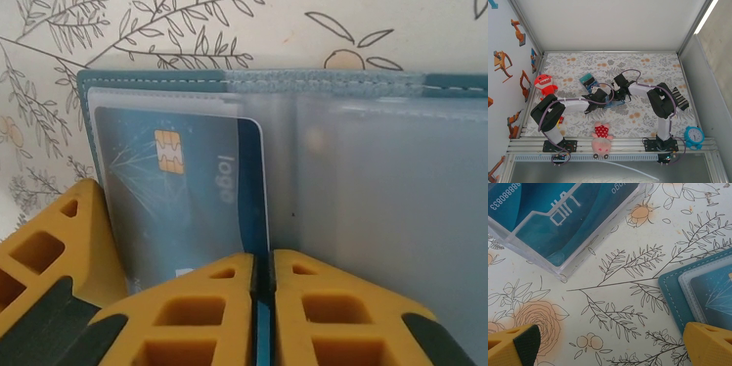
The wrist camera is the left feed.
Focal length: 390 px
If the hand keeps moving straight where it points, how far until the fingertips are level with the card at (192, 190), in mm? 14 millimetres
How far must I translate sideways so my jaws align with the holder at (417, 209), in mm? Right: 30 millimetres
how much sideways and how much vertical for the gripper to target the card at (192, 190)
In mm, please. Left: 18 millimetres, up: 14 millimetres
